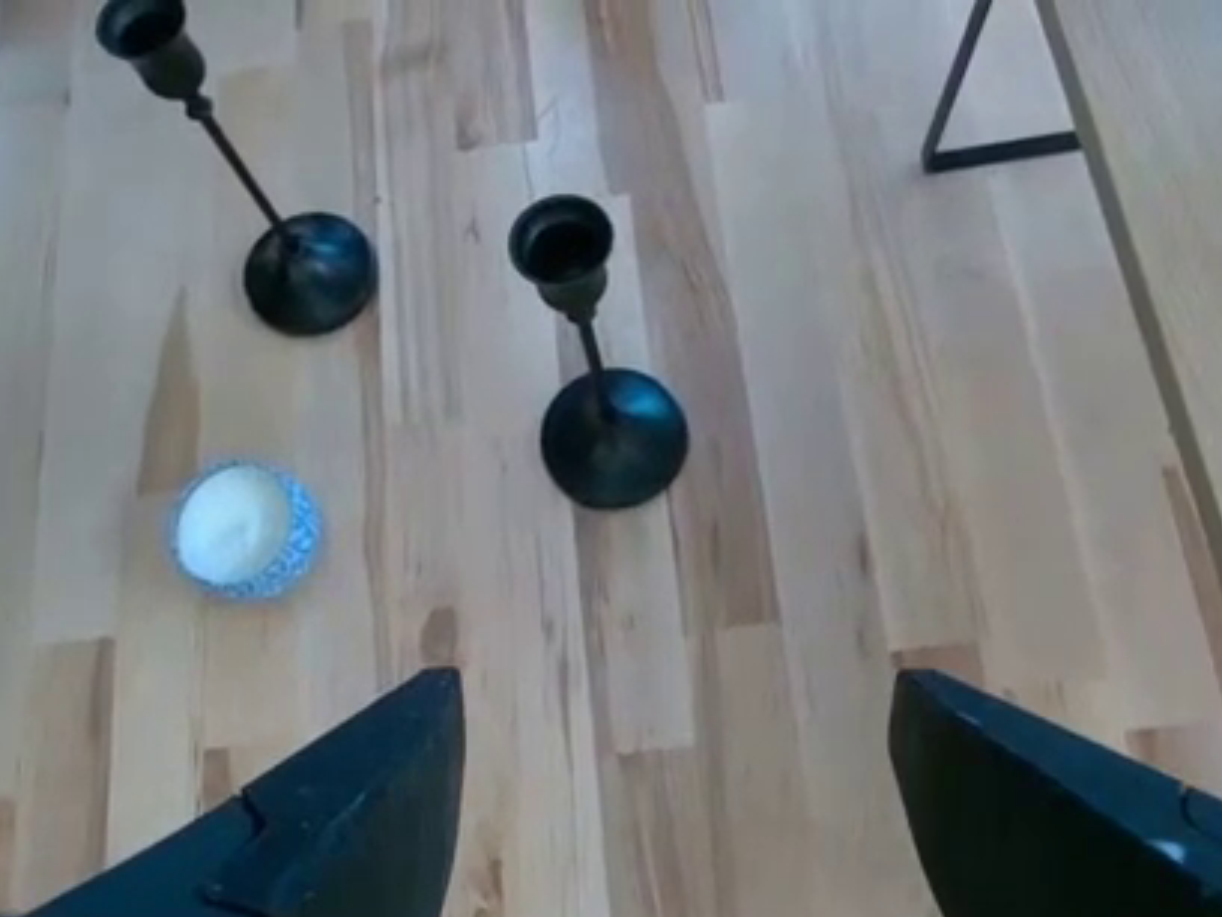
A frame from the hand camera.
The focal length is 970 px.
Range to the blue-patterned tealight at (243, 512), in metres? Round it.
It's 0.44 metres away.
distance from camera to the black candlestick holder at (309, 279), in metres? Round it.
Roughly 0.48 metres.
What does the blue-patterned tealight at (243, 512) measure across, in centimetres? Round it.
About 7 centimetres, judging by the image.
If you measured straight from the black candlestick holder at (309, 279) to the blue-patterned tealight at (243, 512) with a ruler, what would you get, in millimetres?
Close to 126 millimetres.
